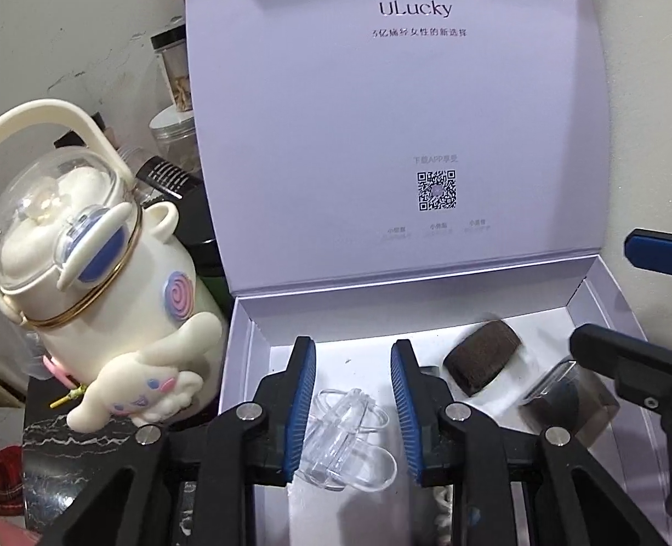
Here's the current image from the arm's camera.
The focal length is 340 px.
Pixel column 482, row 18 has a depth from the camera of 11.5 centimeters.
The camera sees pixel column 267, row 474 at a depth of 6.8 centimeters.
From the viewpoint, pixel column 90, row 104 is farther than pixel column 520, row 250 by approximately 8.8 centimeters.
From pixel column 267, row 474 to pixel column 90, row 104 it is 37.7 centimeters.
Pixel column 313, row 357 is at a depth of 11.6 centimeters.
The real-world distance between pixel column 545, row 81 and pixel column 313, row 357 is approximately 16.9 centimeters.
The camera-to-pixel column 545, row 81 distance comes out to 12.5 centimeters.
